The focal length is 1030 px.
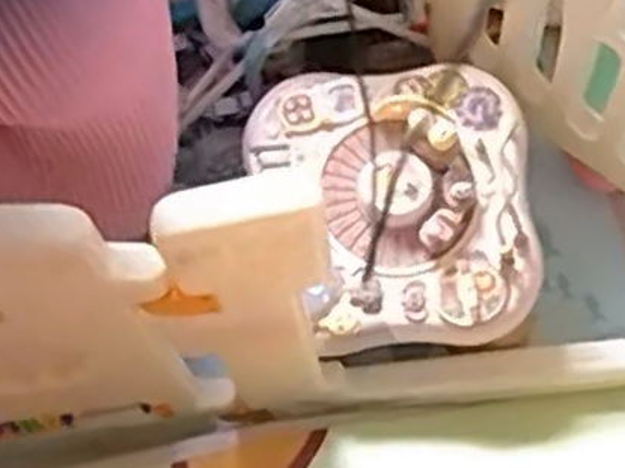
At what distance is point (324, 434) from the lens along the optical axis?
1.057m

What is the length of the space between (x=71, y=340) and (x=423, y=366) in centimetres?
41.2

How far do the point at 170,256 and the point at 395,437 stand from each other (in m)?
0.474

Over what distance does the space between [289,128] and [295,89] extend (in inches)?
1.87

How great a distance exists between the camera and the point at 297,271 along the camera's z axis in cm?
73.8

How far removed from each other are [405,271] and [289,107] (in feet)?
0.691

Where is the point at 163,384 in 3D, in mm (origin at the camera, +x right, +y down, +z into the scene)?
(-139, 142, 993)

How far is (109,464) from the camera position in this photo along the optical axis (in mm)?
1021

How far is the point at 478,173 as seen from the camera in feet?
3.407

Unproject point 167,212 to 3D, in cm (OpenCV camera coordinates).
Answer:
(-9.0, -1.4, 65.8)

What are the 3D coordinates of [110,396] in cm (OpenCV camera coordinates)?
(-19.1, 15.5, 100.9)

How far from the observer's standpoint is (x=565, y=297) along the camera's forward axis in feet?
3.963

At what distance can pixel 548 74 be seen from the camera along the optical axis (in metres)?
1.113

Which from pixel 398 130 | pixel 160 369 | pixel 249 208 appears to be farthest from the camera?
pixel 398 130

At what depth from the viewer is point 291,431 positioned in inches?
42.11

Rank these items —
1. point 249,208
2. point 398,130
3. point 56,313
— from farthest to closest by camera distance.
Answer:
point 398,130 > point 56,313 > point 249,208

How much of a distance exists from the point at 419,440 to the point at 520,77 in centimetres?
41.5

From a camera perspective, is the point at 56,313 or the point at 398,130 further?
the point at 398,130

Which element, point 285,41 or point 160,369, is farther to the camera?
point 285,41

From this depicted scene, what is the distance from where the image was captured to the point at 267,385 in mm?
1045

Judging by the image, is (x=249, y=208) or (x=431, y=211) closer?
(x=249, y=208)

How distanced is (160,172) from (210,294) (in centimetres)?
25.2

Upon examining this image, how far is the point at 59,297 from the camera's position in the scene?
0.745 meters
